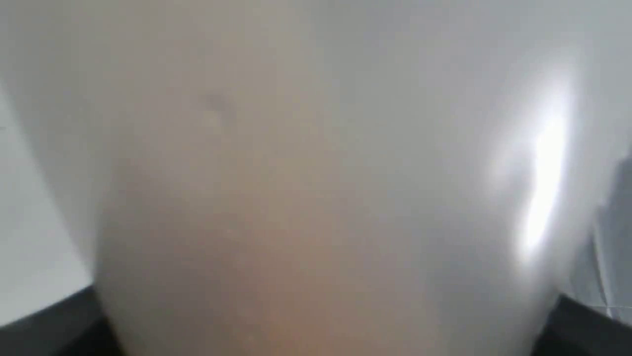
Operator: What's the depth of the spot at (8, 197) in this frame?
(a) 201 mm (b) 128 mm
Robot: a
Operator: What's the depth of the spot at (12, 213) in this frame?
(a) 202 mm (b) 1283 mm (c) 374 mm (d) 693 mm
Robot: a
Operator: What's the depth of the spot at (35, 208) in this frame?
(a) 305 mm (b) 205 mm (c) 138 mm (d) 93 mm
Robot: b
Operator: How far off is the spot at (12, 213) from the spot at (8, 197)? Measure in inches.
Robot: 0.3 in
